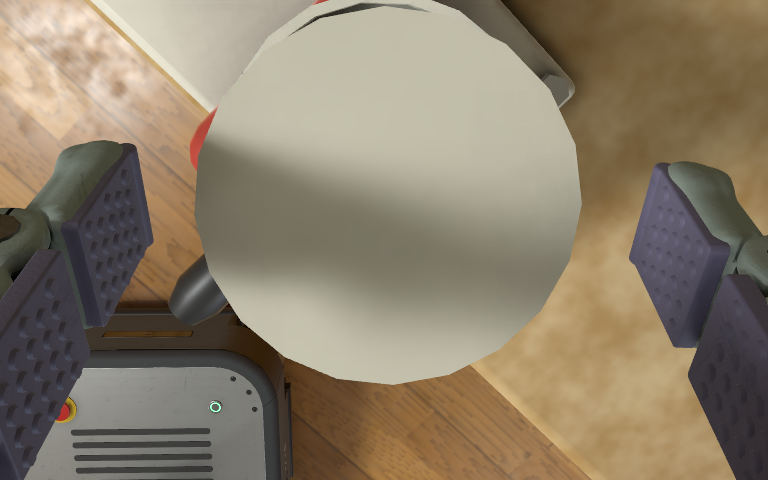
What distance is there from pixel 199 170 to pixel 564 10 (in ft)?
0.72

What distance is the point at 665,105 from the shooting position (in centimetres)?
32.7

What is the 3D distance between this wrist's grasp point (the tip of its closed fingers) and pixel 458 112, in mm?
25

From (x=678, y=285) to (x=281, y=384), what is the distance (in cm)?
110.3

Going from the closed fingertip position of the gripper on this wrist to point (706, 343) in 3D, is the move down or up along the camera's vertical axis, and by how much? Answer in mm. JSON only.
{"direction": "down", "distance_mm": 21}

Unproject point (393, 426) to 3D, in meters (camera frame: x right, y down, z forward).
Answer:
(0.018, 0.357, 1.400)

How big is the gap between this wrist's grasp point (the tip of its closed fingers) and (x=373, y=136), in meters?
0.02

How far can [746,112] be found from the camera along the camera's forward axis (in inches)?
12.96

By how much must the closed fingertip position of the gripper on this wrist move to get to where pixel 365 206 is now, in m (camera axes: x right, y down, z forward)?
(-0.006, -0.002, 0.010)

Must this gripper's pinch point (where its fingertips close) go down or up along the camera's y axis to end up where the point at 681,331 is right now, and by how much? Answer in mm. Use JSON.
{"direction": "down", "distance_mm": 21}

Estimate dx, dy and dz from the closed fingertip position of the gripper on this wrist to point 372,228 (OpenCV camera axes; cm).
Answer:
(-0.4, 0.3, 1.2)

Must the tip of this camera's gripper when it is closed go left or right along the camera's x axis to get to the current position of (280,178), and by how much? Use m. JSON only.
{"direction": "left", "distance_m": 0.023}

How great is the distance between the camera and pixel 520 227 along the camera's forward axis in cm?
15.3

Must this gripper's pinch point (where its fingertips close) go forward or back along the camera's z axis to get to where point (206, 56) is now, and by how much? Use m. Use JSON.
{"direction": "forward", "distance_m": 0.162}

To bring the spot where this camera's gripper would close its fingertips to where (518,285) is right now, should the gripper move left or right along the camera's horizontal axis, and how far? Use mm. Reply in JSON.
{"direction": "right", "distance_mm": 27}

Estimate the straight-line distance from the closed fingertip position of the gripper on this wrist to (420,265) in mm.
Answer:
19

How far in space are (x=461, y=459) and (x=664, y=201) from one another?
53.85 inches

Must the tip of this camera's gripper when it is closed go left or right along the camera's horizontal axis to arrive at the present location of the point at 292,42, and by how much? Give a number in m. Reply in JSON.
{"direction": "left", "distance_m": 0.019}

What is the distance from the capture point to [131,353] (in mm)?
1082

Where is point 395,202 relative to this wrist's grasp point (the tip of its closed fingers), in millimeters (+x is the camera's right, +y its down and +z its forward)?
(1, -3, 10)
